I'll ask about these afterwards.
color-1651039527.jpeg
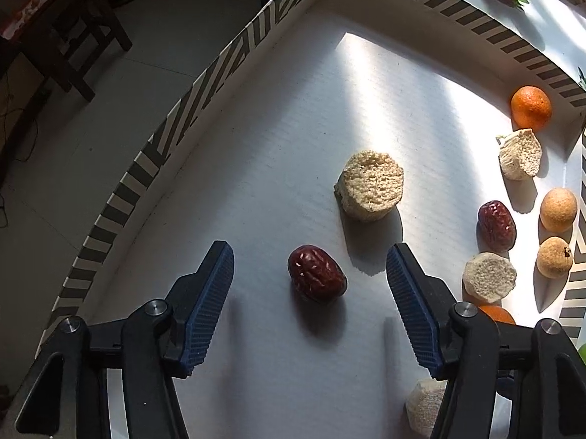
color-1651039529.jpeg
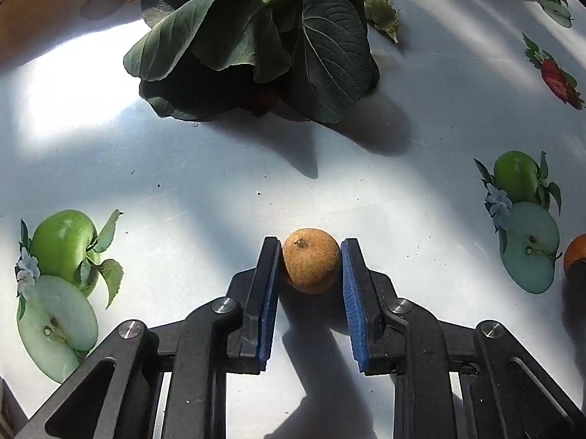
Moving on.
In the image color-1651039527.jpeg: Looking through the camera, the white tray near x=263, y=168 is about 15.0 centimetres away.
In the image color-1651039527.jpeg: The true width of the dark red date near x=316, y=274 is 2.0 centimetres.
